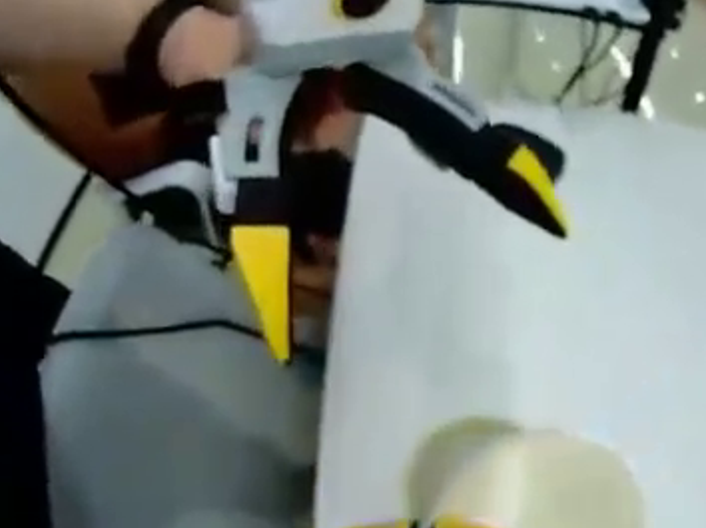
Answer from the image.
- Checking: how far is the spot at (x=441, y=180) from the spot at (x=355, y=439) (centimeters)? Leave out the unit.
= 25.6
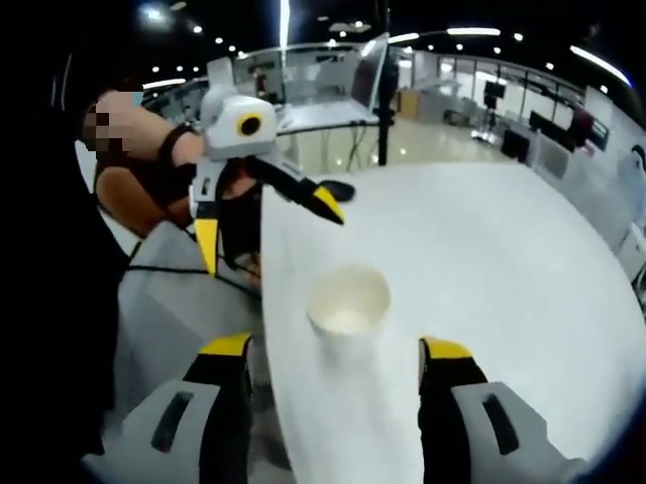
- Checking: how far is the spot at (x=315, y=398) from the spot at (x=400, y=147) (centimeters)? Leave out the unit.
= 348.0
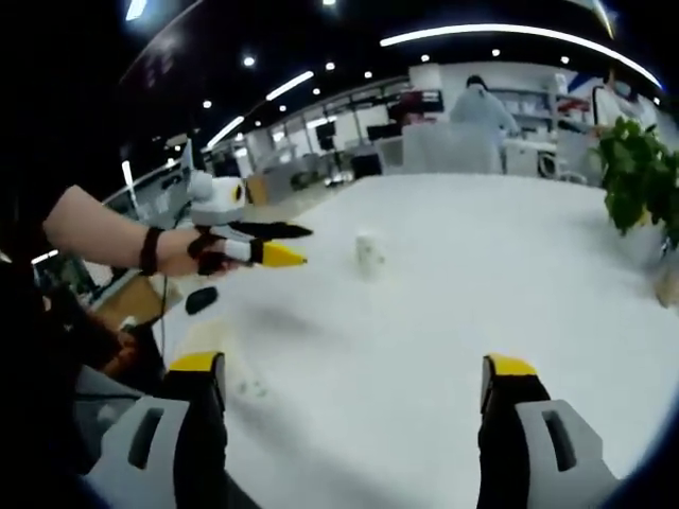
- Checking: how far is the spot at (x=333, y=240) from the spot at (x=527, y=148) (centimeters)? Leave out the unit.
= 262.9
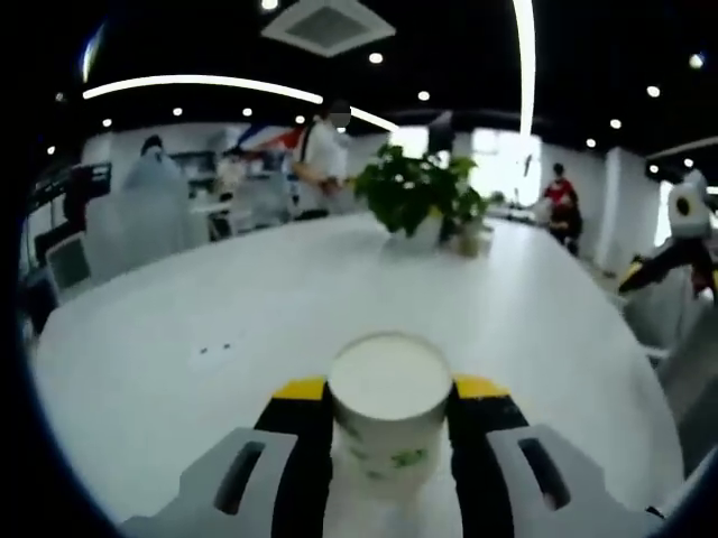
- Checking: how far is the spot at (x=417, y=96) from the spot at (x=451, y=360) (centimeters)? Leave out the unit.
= 499.6
